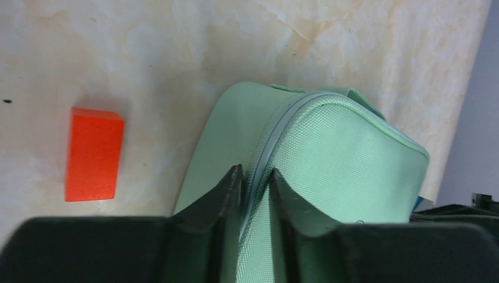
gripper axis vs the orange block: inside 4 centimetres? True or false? False.
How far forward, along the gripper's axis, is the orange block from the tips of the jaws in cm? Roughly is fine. 1 centimetre.
